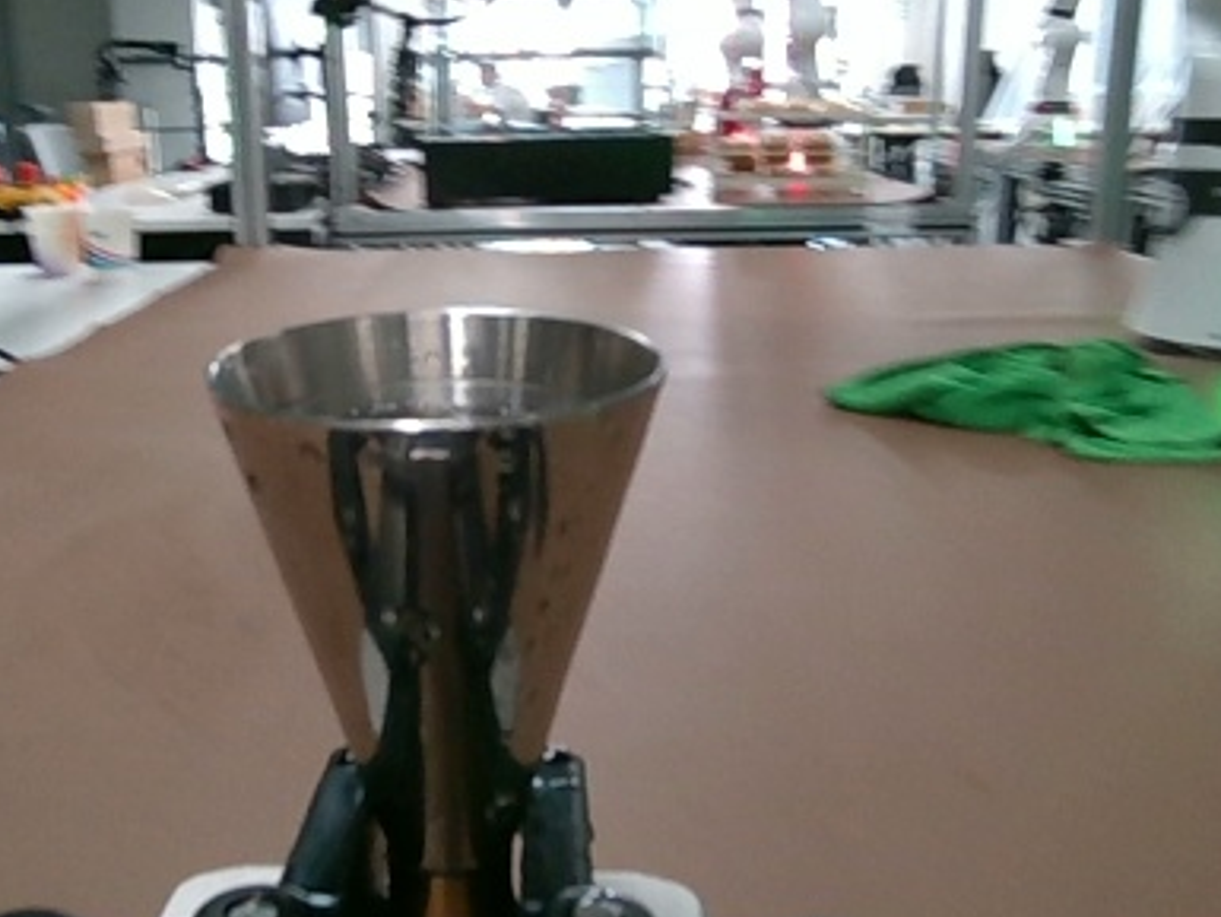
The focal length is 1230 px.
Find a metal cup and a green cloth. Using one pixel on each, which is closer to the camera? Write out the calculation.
Metal cup: pixel (432, 458), depth ≈ 10.9 cm
Green cloth: pixel (1095, 401), depth ≈ 77.9 cm
Depths: 10.9 < 77.9
Closer to the camera: metal cup
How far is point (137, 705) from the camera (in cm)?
45.4
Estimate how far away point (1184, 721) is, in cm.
43.5
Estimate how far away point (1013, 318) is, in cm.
116.0
